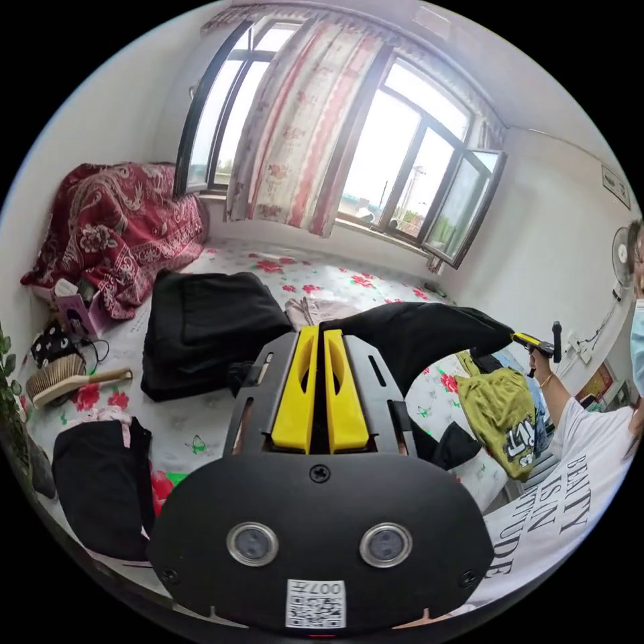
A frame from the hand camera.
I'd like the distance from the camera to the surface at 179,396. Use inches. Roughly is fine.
It's 16 inches away.
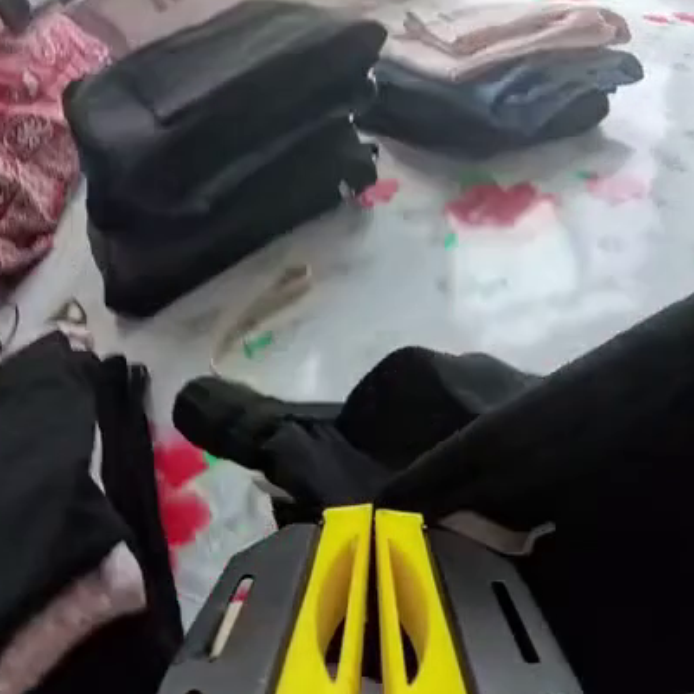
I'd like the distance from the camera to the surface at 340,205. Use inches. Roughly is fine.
It's 26 inches away.
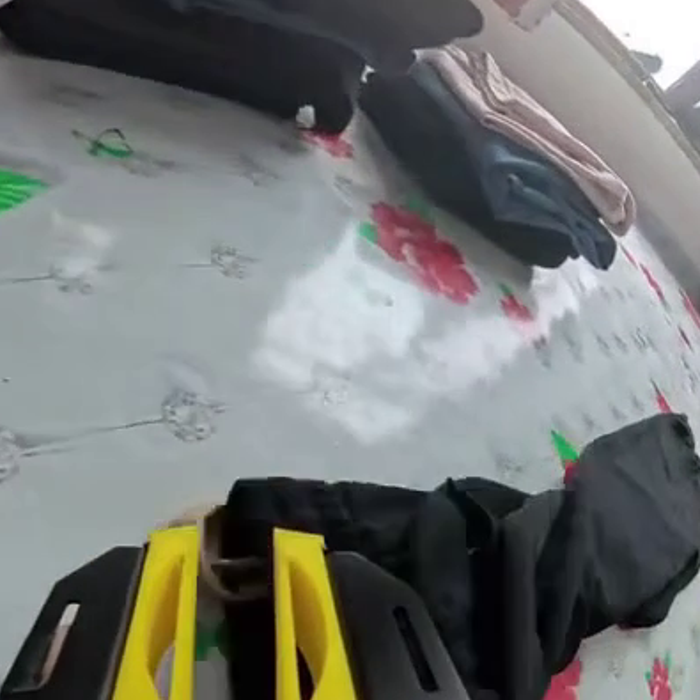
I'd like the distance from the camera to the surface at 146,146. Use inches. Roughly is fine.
It's 16 inches away.
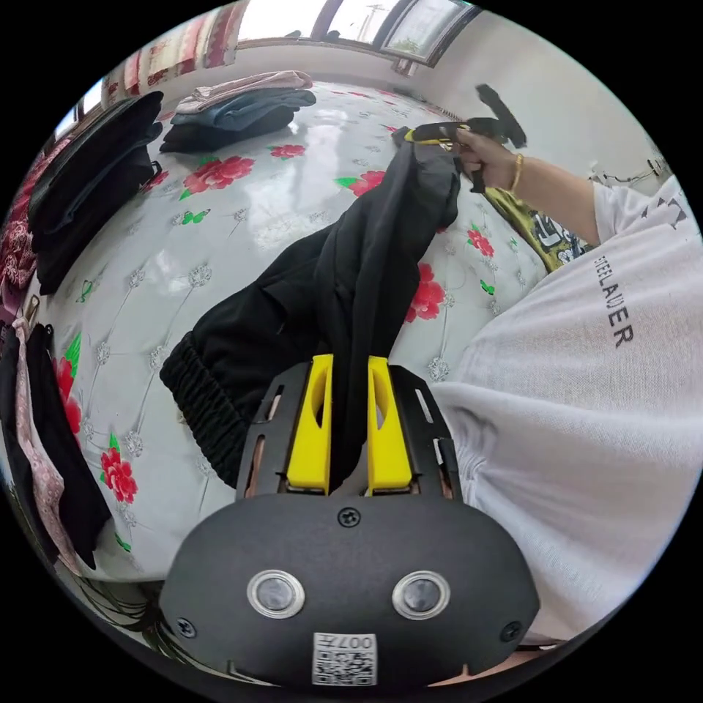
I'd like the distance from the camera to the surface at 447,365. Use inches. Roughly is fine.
It's 10 inches away.
